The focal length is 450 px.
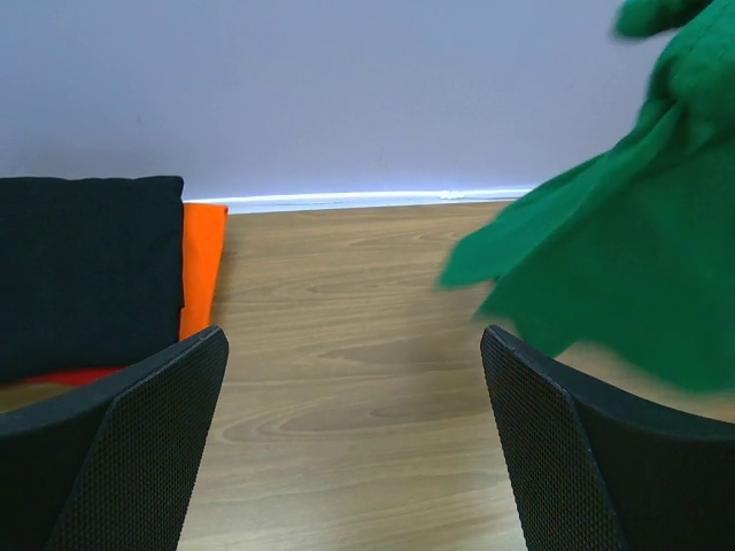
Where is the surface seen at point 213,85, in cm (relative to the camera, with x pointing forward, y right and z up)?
(51.9, -18.3, 22.7)

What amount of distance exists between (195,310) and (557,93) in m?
0.53

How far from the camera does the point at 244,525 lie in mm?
402

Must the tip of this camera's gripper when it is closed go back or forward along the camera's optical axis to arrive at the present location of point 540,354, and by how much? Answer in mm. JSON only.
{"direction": "back", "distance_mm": 32}

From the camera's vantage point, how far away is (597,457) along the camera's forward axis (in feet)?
0.24

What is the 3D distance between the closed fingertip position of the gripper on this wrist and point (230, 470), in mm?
349

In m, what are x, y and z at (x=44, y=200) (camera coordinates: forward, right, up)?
(0.488, -0.358, 0.088)

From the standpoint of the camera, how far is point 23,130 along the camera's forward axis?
0.53 m

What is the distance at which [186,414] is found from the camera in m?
0.12

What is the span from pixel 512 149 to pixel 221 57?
407 millimetres

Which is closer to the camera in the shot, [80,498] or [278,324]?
[80,498]

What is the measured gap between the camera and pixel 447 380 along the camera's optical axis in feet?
1.65

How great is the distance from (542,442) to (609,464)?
0.094ft

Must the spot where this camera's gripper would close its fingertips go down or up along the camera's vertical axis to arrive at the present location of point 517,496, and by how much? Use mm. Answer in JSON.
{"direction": "down", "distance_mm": 38}

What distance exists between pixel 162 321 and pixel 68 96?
0.30 m

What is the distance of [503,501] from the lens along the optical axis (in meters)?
0.43

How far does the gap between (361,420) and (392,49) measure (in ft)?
1.36

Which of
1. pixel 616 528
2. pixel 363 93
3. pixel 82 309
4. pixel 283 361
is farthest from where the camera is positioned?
pixel 363 93

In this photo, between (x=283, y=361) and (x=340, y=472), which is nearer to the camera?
(x=340, y=472)

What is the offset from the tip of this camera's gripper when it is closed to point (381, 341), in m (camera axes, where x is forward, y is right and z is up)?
(0.376, 0.020, -0.052)

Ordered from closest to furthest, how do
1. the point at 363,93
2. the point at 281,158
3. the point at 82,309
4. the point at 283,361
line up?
the point at 82,309 < the point at 283,361 < the point at 363,93 < the point at 281,158

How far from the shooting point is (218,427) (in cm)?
45.3

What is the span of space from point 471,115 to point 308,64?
223mm

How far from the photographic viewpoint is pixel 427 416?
47.5 centimetres

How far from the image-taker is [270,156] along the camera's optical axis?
60.7cm

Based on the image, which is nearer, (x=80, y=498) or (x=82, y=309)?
(x=80, y=498)

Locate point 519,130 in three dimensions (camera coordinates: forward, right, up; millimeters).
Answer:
(624, 208, 210)
